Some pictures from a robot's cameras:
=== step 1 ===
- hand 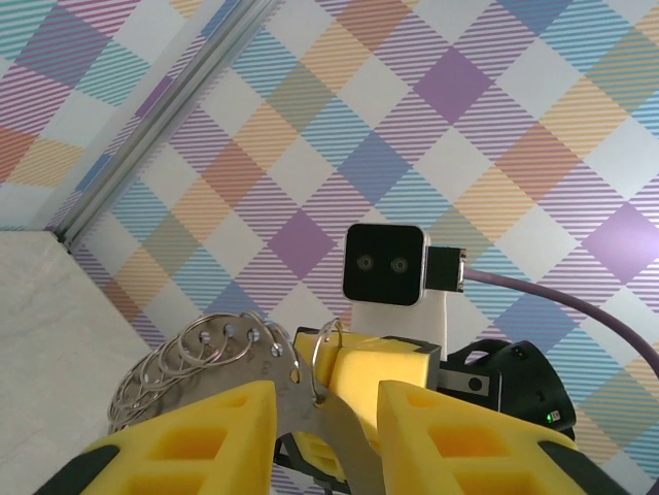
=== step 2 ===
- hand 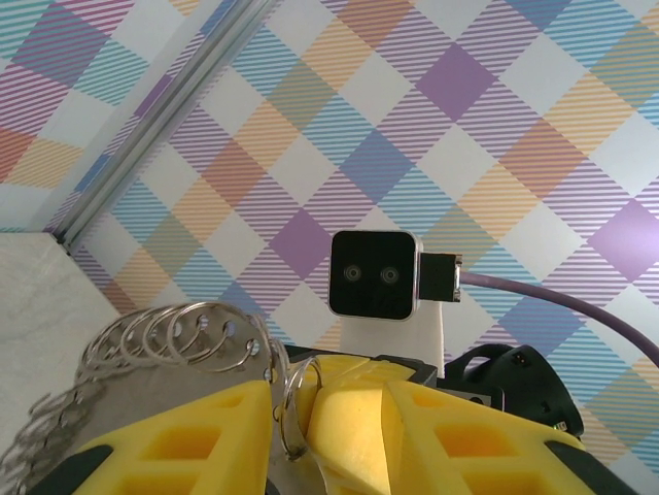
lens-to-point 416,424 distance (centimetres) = 6.9
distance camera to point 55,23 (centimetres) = 47.2
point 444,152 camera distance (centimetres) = 63.4
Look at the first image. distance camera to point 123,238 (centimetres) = 76.3
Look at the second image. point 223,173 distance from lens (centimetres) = 71.1
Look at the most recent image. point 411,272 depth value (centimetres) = 18.4
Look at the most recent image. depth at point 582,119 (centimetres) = 59.1
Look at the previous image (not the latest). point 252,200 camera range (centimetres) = 71.0
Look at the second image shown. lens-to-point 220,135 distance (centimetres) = 70.9
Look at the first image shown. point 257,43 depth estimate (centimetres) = 69.6
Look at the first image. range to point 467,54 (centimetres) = 62.7
